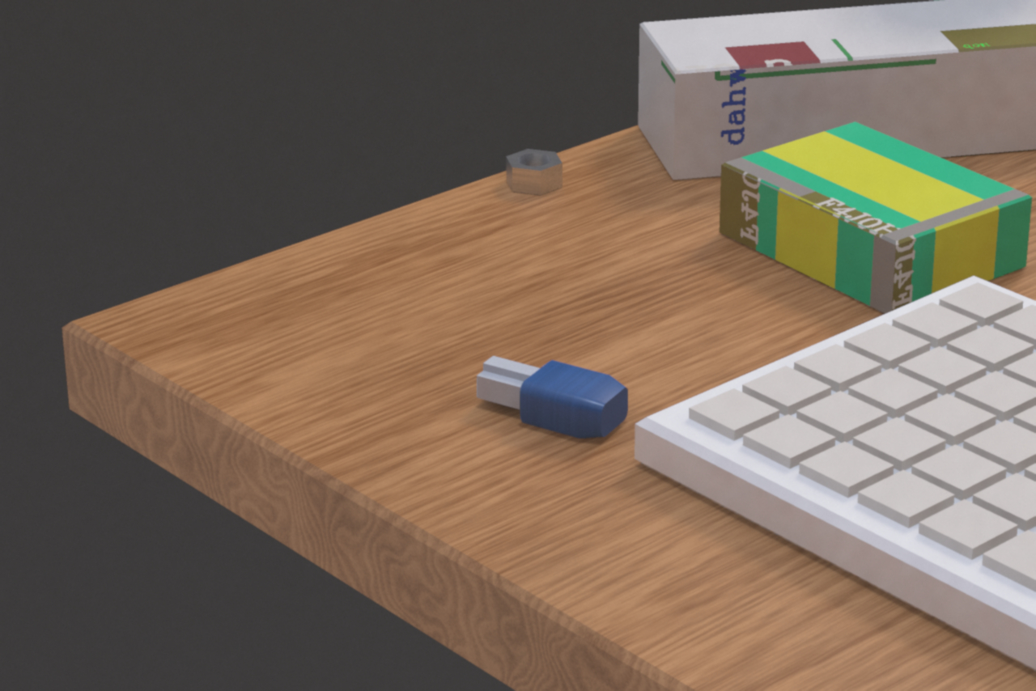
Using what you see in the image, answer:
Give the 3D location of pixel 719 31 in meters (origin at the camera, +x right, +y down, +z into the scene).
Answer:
(0.065, -0.101, 0.854)

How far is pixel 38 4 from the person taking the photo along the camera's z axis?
1.109 m

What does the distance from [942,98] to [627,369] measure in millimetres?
182

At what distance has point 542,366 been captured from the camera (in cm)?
69.5

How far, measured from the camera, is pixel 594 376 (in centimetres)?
69.0

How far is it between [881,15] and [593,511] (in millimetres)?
279

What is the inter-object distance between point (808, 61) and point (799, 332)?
0.124 meters

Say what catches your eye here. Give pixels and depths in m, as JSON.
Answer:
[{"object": "box", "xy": [873, 215], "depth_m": 0.754}, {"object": "nut", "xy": [534, 171], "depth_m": 0.825}]

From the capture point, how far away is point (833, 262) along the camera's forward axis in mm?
762

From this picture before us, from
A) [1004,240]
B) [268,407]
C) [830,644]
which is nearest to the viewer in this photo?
[830,644]

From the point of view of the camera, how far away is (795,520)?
63.2 centimetres

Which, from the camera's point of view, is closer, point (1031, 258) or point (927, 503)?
point (927, 503)

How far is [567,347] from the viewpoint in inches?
28.88

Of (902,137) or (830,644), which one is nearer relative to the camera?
(830,644)

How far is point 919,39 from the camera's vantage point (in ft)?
2.775

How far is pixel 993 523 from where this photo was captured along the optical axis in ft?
2.009

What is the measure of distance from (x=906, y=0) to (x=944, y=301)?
0.806 meters

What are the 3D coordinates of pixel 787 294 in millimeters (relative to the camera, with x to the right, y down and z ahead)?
(77, -15, 763)
